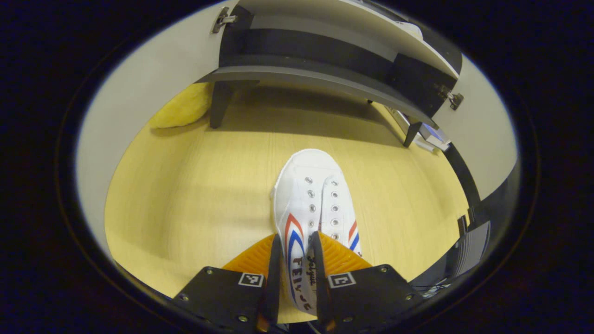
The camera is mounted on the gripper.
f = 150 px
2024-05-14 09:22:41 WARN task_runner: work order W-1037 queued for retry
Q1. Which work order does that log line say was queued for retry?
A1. The work order queued for retry is W-1037.

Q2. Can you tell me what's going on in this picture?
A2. A wide-angle view from a gripper shows its jaws at a white sneaker with red and blue stripes on a light wood surface, in front of a cabinet with its doors open.

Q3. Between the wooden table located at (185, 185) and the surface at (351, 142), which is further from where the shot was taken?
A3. the surface at (351, 142)

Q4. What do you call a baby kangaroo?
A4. A joey

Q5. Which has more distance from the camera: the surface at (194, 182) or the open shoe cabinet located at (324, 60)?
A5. the open shoe cabinet located at (324, 60)

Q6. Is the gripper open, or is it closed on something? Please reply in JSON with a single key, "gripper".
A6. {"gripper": "closed on something"}

